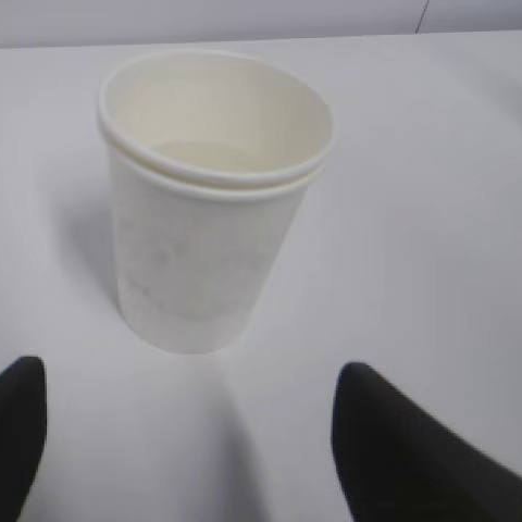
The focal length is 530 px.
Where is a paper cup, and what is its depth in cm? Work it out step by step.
Location: (219, 138)
Edge pixels: (207, 51), (239, 335)
Apparent size = sqrt((239 - 207)^2 + (335 - 51)^2) = 286 px
Real size ≈ 9.8 cm
Distance = focal length * real size / apparent size = 530 * 9.8 / 286 = 18.2 cm
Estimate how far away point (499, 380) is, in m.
0.198
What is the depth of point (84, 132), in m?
0.293
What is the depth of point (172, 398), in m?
0.176
